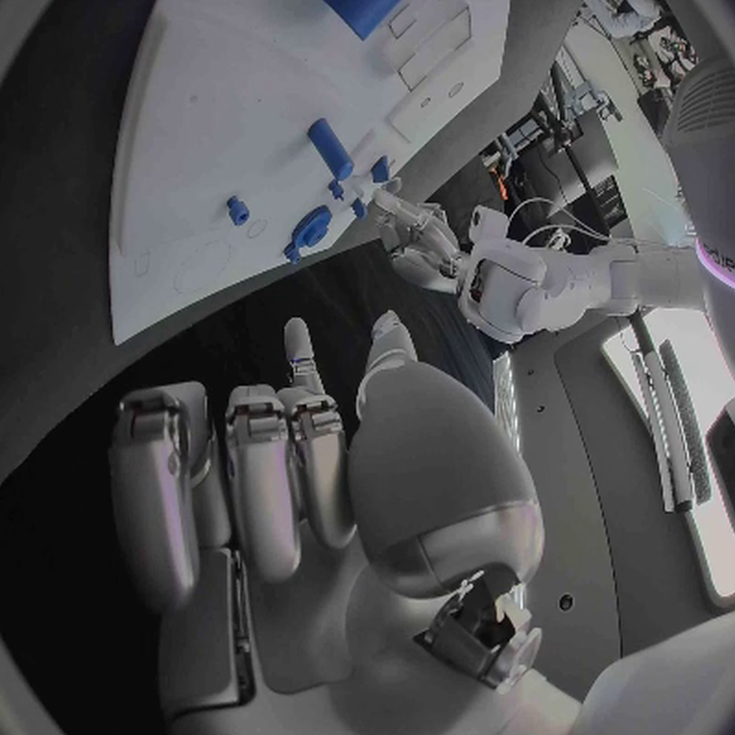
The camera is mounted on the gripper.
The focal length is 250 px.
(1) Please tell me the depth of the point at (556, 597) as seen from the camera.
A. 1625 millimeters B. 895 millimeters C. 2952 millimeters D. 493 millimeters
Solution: B.
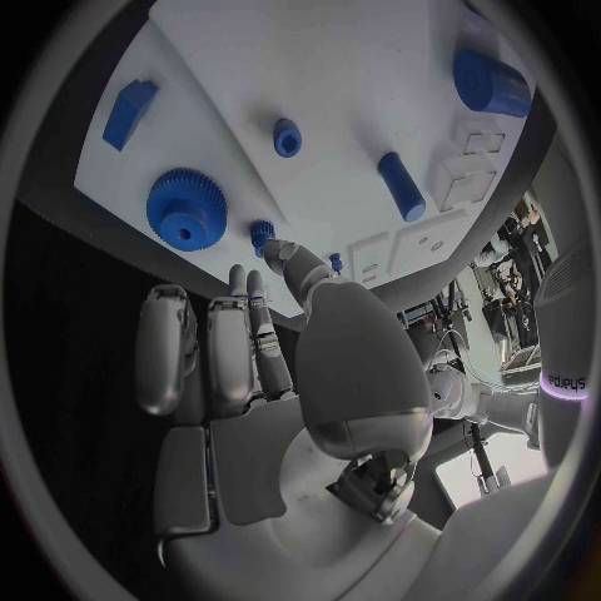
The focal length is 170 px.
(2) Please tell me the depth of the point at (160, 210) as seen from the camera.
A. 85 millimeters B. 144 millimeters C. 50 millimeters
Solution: A.
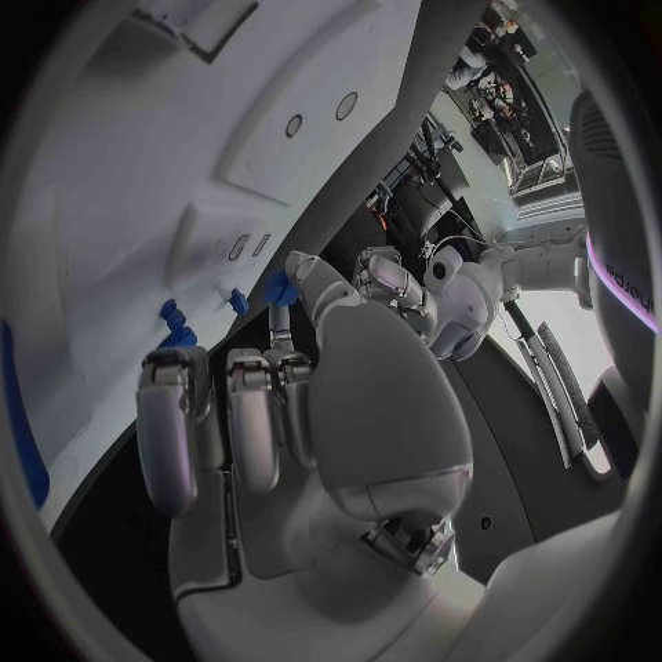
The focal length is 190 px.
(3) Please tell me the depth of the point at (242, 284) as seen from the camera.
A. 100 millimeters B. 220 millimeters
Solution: B.
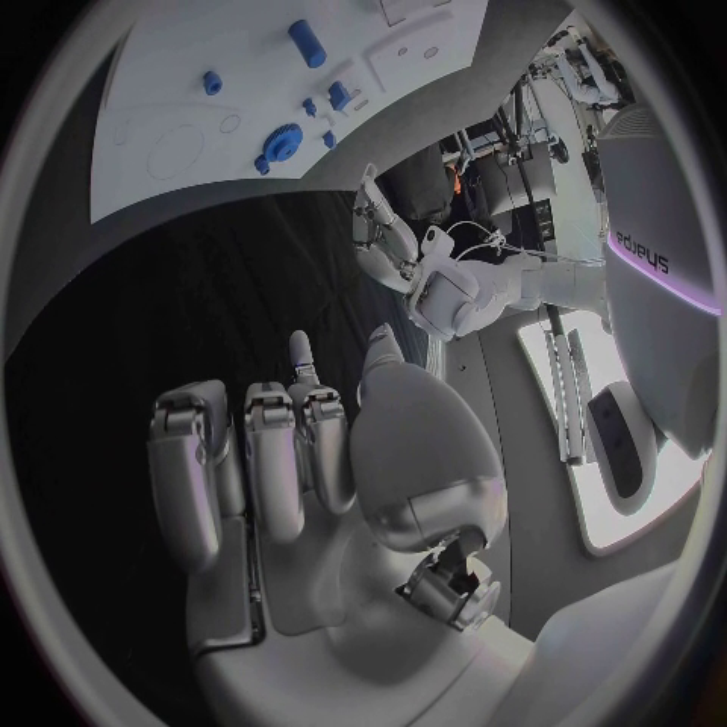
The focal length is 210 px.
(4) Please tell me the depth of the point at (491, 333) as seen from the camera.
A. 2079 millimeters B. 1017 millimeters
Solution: A.
